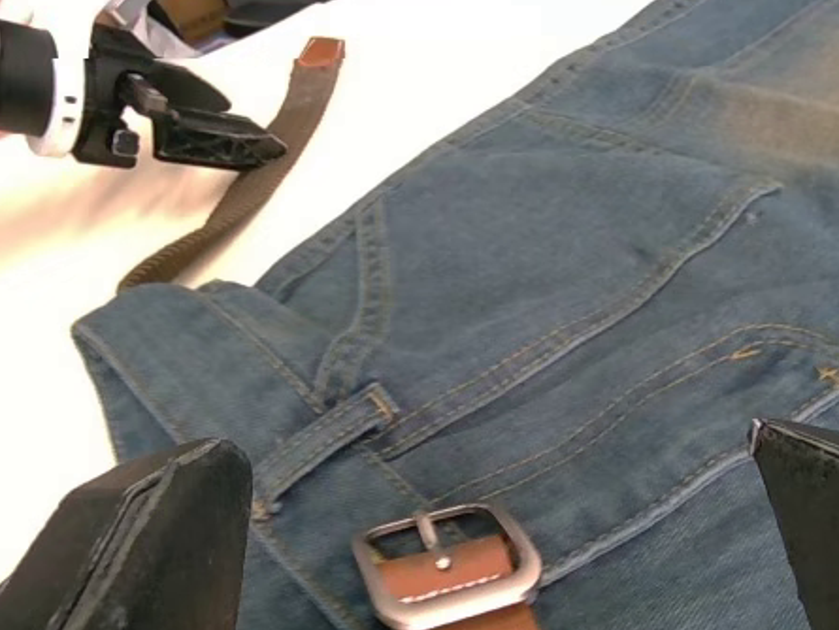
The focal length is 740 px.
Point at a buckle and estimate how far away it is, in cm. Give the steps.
Position in the image: (515, 587)
Edge pixels: (368, 588), (529, 540)
Size in the image = sqrt((529 - 368)^2 + (588 - 540)^2) = 168 px
Actual size ≈ 4.5 cm
Distance from the camera = focal length * actual size / size in the image = 740 * 4.5 / 168 = 19.8 cm
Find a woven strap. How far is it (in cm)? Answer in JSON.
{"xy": [313, 72], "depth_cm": 47.9}
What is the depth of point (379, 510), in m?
0.228
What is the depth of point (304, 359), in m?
0.283
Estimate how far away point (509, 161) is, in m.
0.361
